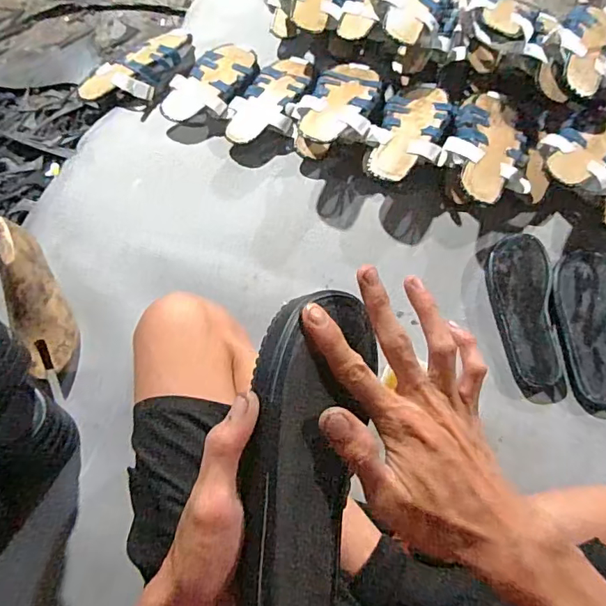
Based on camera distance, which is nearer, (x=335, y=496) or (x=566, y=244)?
(x=335, y=496)

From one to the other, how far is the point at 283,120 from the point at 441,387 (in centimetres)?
62.2

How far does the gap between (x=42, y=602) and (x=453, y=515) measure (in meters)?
0.552

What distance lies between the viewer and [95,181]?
790 millimetres

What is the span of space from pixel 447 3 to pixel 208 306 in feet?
2.348

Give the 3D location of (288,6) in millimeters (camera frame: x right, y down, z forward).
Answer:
(-26, -535, 868)

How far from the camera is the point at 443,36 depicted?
83.3cm

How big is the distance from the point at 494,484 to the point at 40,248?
0.697 metres

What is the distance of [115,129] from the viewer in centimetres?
84.1

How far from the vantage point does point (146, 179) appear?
799 mm

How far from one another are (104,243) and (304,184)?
1.079 feet

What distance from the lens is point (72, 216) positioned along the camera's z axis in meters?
0.764

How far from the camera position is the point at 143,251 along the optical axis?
0.748m

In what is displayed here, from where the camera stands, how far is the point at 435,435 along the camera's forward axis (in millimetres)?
317

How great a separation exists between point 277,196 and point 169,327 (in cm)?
34.5

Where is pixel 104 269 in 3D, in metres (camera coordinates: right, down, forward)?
(-0.300, -0.050, 0.732)

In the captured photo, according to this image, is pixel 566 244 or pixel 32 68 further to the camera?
pixel 32 68

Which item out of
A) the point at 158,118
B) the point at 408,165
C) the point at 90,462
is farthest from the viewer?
the point at 158,118

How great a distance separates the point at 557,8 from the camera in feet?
3.209

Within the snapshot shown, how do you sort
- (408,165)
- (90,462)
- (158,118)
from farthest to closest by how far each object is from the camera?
(158,118) → (408,165) → (90,462)

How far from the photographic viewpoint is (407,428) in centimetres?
31.9

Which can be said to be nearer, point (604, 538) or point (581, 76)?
point (604, 538)

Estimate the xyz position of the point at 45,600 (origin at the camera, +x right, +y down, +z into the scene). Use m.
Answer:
(-0.312, 0.359, 0.597)
